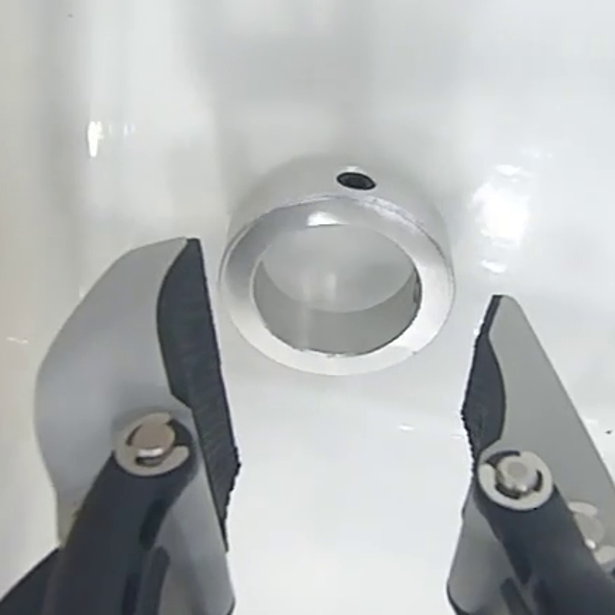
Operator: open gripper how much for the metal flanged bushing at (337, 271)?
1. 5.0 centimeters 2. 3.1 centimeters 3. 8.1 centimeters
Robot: 1.
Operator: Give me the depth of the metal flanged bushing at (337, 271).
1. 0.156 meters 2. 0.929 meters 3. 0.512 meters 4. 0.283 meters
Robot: 1.
